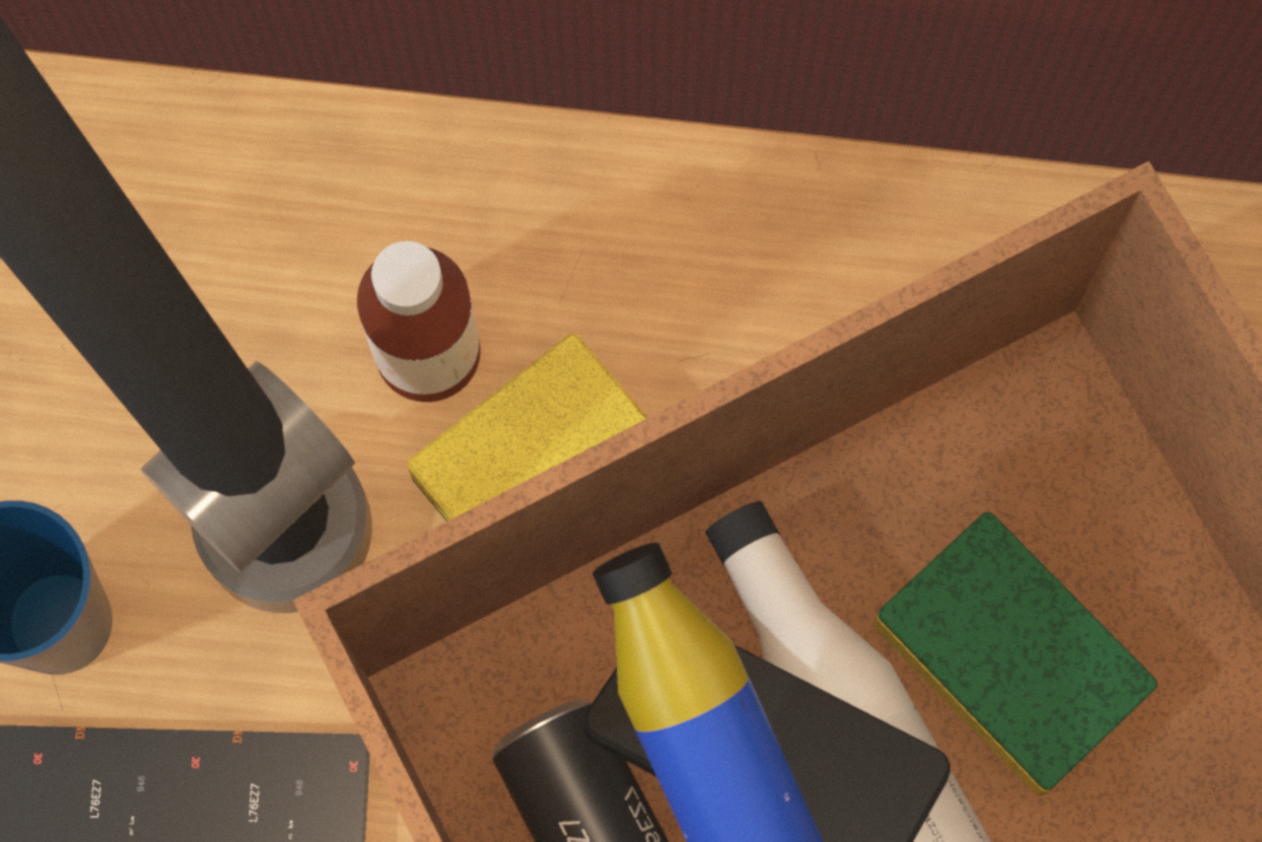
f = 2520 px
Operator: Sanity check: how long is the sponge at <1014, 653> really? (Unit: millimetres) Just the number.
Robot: 110
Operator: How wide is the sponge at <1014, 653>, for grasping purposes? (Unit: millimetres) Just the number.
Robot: 76
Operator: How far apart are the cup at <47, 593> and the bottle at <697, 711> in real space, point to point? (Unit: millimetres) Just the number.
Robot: 350
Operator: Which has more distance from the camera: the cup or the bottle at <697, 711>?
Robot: cup
